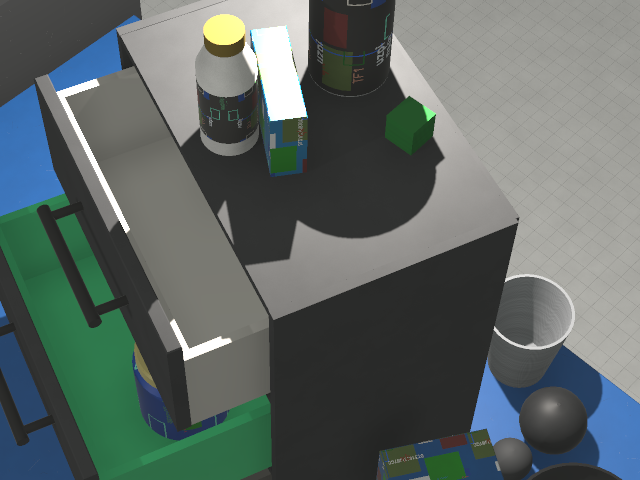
How far does the camera sit from the cup at (530, 324) in m? Answer in JSON. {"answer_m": 1.458}
distance camera the cube at (410, 125)
I need it in m. Answer in JSON. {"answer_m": 1.078}
In the actual world, the bottle at (227, 88) is how far from the cup at (530, 324) in m? Answer in JSON. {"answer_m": 0.553}
